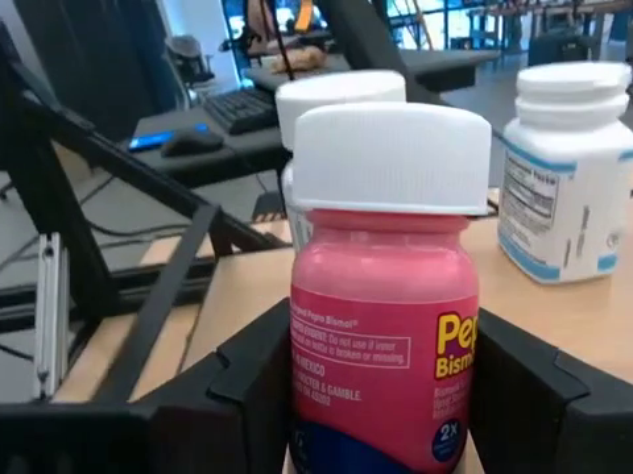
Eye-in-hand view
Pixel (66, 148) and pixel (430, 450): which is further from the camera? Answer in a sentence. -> I'd go with pixel (66, 148).
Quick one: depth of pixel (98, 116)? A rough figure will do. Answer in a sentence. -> I'd estimate 407 centimetres.
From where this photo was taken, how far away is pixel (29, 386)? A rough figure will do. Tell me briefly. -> Close to 41 centimetres.
